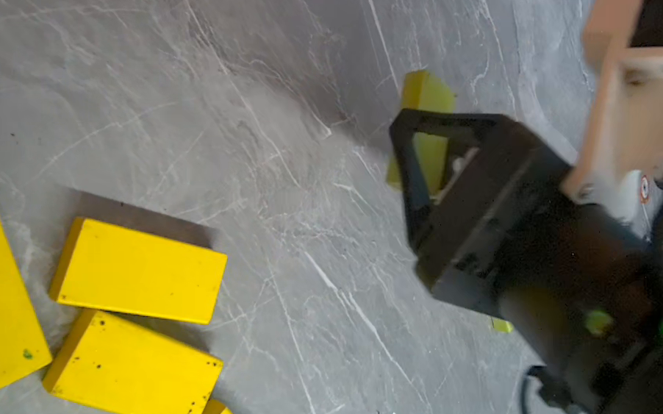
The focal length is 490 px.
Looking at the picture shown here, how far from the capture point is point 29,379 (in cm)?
20.4

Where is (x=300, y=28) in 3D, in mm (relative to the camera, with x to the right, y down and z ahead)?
(-15, -93, 273)

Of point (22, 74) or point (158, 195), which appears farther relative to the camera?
point (158, 195)

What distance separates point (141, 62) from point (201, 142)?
0.040 metres

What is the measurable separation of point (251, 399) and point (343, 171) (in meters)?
0.123

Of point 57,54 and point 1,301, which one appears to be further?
point 57,54

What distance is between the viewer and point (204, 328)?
244 mm

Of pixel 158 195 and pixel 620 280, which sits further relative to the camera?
pixel 158 195

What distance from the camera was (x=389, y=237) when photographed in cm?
31.8

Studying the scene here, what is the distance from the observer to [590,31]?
0.626 feet

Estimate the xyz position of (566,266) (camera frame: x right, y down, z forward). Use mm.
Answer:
(86, 20, 171)

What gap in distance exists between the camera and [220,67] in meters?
0.245

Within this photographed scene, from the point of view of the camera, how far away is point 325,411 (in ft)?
0.950

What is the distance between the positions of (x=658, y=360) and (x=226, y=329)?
18.5cm

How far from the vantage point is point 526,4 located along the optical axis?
0.426m

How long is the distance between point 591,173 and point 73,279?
19.7 centimetres

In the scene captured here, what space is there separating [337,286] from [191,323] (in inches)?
3.62

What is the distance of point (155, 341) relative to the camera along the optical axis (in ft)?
0.708

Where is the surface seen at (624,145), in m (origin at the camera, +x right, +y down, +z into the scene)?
(0.121, -0.024, 0.187)

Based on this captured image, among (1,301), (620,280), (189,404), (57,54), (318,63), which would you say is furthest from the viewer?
(318,63)

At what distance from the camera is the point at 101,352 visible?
20.4 cm

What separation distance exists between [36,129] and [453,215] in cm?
16.0

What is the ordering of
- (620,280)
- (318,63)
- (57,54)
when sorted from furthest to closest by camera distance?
(318,63) → (57,54) → (620,280)
